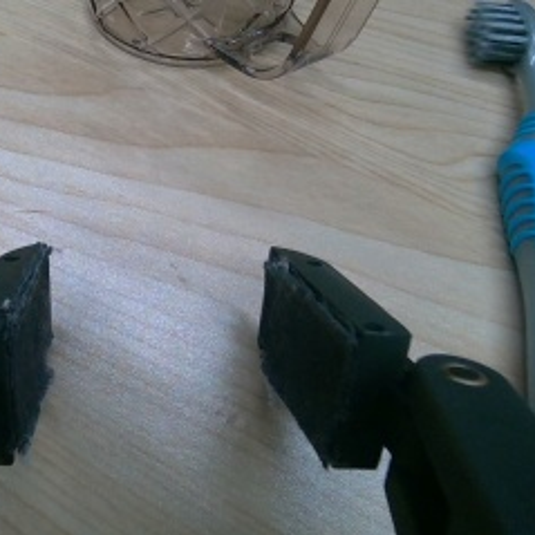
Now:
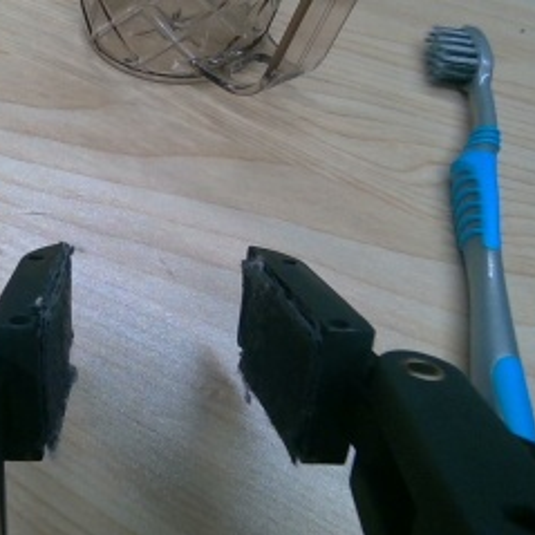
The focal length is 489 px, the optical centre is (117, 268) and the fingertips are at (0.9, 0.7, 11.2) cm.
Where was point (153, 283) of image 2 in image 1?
[163, 290]
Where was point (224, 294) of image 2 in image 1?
[244, 298]
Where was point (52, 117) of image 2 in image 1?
[52, 104]
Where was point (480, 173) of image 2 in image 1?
[534, 166]
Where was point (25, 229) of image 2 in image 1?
[21, 229]
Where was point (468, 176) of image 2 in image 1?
[519, 170]
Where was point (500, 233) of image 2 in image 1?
out of view
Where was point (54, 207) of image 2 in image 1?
[53, 204]
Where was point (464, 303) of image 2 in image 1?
[518, 315]
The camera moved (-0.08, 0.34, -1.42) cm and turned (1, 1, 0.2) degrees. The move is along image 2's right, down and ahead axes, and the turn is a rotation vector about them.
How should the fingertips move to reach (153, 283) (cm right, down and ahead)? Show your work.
Same point in image 1: (163, 290)
Lens distortion: small
Corrected for the turn = (163, 290) rotated by (-1, -1, -0.2) degrees = (155, 298)
Disparity in y = 298 − 283 = 15 px
Pixels from centre = 298 − 268 = 30 px
Depth = (focal length × move down − pixels from centre × move ahead) / disparity = (489 × 0.34 − 30 × (-1.42)) / 15 = (166.26 − (-42.6)) / 15 = 208.86 / 15 = 13.9 cm
Right of the camera = (x − centre x) × depth / focal length = (153 − 117) × 13.9 / 489 = 1.0 cm
Down from the camera = (y − centre y) × depth / focal length = (283 − 268) × 13.9 / 489 = 0.4 cm
From the fingertips = (right, down, depth) − fingertips = (1.0, 0.4, 13.9) − (0.9, 0.7, 11.2) = (0.1, -0.3, 2.7) cm
Would closing now pinch that exact spot? no
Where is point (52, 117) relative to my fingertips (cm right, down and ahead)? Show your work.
Same point in image 1: (52, 104)
Lens distortion: small
Corrected for the turn = (52, 104) rotated by (-1, -1, -0.2) degrees = (43, 113)
Disparity in x = 43 − 52 = -9 px, too small to triangulate
Estimated depth ≈ 16.0 cm
Right of the camera = (x − centre x) × depth / focal length = (52 − 117) × 16.0 / 489 = -2.1 cm
Down from the camera = (y − centre y) × depth / focal length = (117 − 268) × 16.0 / 489 = -4.9 cm
From the fingertips = (right, down, depth) − fingertips = (-2.1, -4.9, 16.0) − (0.9, 0.7, 11.2) = (-3.0, -5.6, 4.8) cm
Would closing now pinch that exact spot? no
